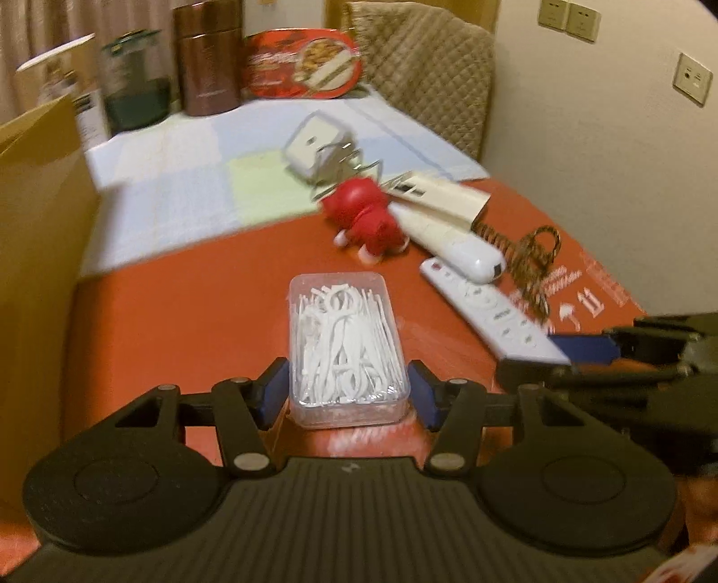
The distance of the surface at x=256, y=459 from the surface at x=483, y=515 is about 0.045 metres.
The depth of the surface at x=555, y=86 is 0.603 metres.
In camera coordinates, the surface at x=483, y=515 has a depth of 0.044 metres.
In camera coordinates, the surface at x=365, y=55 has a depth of 0.547 metres.
